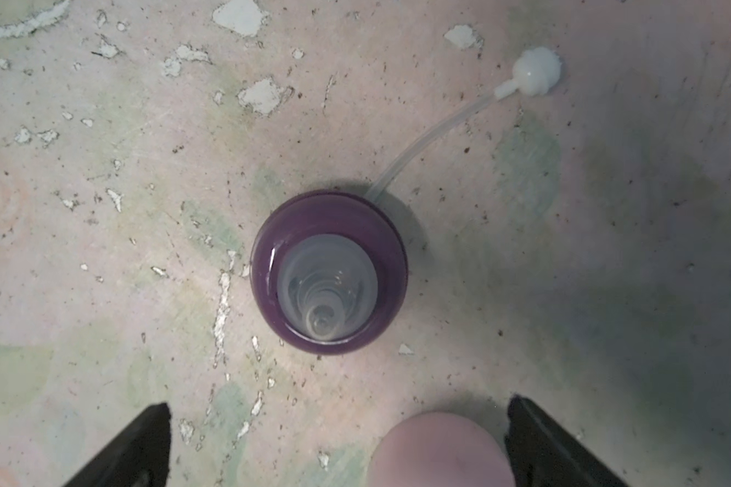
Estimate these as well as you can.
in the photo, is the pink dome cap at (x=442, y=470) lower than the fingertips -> Yes
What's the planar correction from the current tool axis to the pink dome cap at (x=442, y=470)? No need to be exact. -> Right 4 cm, down 6 cm
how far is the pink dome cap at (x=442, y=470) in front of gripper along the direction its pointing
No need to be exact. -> 2 cm
